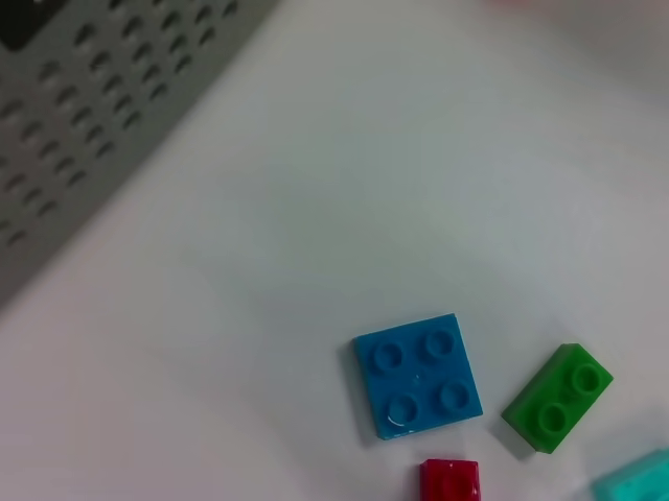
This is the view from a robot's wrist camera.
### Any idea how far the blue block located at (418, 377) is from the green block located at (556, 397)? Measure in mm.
about 42 millimetres

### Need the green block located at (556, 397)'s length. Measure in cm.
about 3.2 centimetres

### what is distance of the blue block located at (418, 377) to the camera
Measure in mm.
about 190 millimetres

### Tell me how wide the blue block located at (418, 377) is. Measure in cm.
about 3.2 centimetres

